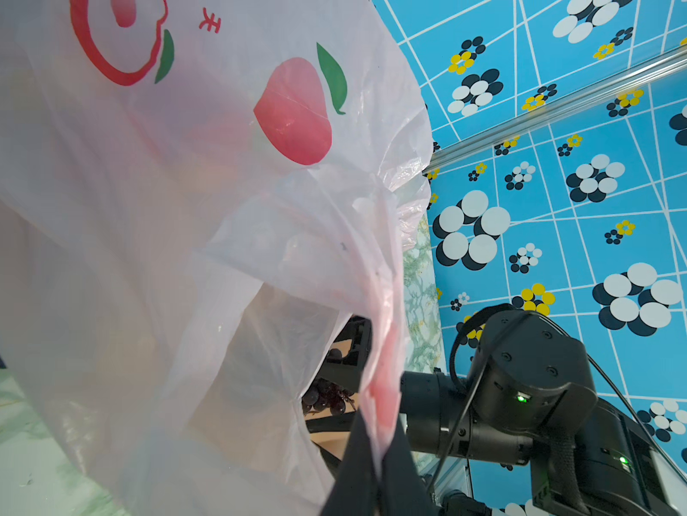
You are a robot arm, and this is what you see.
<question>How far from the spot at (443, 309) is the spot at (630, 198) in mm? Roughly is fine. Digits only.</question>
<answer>499</answer>
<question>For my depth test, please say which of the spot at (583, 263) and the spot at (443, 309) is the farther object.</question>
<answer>spot at (443, 309)</answer>
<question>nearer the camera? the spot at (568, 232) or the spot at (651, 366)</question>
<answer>spot at (651, 366)</answer>
